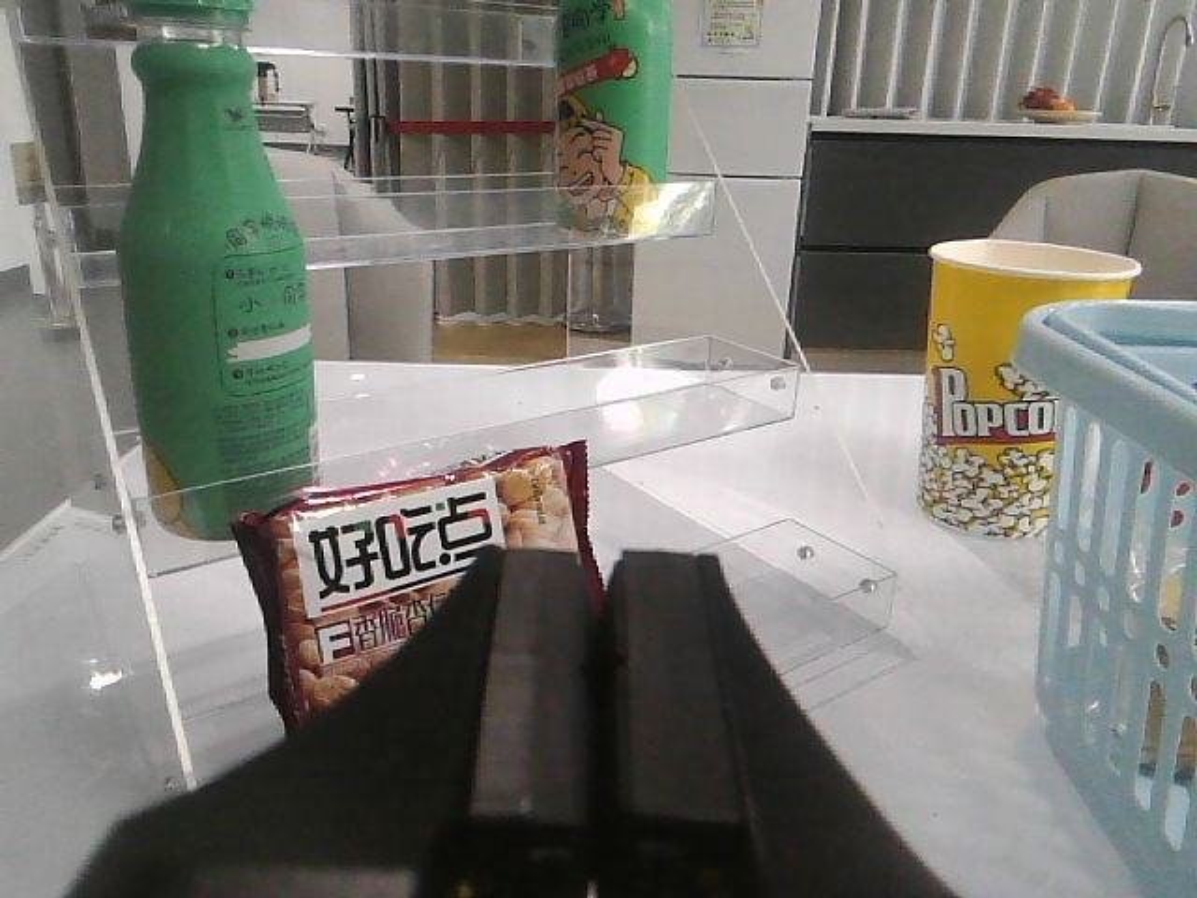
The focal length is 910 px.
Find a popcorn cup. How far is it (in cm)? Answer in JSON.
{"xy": [986, 457], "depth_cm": 57.5}
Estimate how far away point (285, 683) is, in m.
0.320
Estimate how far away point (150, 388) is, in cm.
33.7
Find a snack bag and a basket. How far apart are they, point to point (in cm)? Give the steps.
Snack bag: at (350, 569), depth ≈ 32.6 cm
Basket: at (1115, 681), depth ≈ 34.7 cm
Difference across the image ≈ 28.5 cm
Depth difference = 34.7 - 32.6 = 2.1 cm
Total distance = √(difference across the image² + depth difference²) = √(28.5² + 2.1²) = 28.6 cm
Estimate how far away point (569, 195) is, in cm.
48.6
